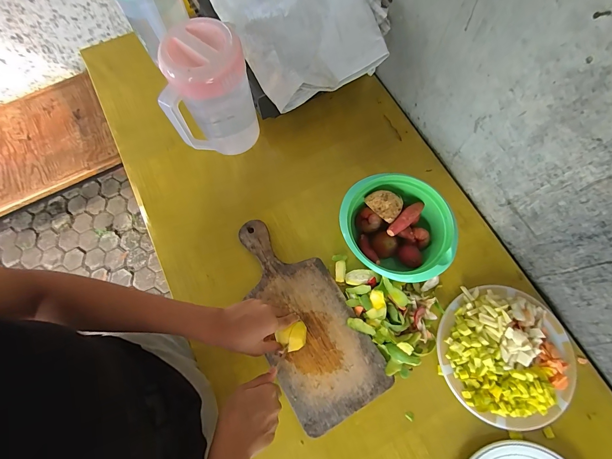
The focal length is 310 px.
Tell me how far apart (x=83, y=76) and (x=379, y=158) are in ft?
3.375

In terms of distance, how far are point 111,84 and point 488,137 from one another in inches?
32.42

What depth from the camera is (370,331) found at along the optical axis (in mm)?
521

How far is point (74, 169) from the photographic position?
956 mm

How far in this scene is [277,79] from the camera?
0.552 metres

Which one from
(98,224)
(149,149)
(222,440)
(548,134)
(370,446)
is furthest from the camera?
(98,224)

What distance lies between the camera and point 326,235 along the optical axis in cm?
59.6

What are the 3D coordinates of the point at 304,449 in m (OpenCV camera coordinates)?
(-0.002, 0.352, 0.489)

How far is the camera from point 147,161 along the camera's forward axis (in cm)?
65.8

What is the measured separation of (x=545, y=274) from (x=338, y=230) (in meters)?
0.374

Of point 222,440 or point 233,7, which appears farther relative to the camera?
point 233,7

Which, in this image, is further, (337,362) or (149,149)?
(149,149)

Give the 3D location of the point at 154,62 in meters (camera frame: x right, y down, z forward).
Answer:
(-0.341, -0.376, 0.687)

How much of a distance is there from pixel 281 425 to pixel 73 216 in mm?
1477

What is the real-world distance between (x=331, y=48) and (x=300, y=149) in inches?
7.69

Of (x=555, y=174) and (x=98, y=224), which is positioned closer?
(x=555, y=174)

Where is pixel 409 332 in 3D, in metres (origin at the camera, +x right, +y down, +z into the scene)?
(0.176, 0.174, 0.518)

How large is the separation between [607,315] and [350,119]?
553 millimetres

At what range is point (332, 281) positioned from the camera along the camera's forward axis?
0.552 meters

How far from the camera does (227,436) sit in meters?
0.364

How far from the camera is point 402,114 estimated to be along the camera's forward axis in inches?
26.82

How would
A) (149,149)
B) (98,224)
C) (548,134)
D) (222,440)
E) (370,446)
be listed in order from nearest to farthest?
(222,440) → (548,134) → (370,446) → (149,149) → (98,224)

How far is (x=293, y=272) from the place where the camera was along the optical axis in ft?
1.834
